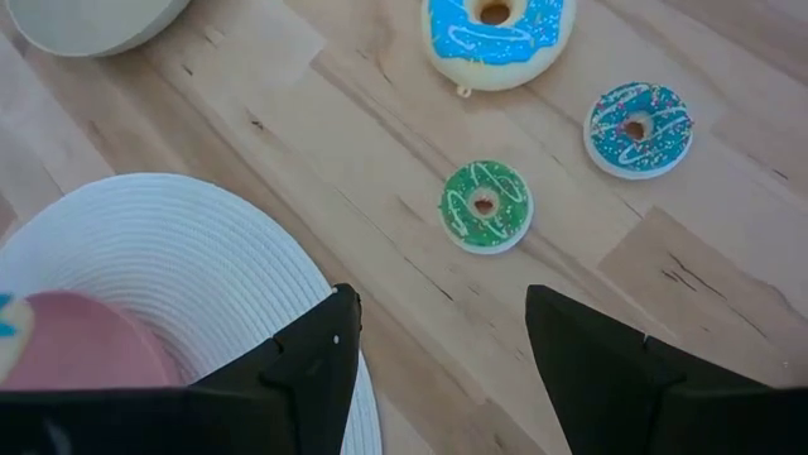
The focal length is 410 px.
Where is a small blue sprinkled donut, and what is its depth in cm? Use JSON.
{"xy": [638, 127], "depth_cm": 20.1}
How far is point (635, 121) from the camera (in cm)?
20.2
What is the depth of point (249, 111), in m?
0.280
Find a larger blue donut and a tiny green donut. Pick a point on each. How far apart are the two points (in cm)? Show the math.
Larger blue donut: at (496, 38), depth: about 21.0 cm
Tiny green donut: at (486, 205), depth: about 22.5 cm
Gap in the image plane: about 8.5 cm
Depth gap = 22.5 - 21.0 = 1.5 cm
Straight-line distance = sqrt(gap in the image plane^2 + depth gap^2) = sqrt(8.5^2 + 1.5^2) = 8.6 cm
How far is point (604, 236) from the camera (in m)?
0.213
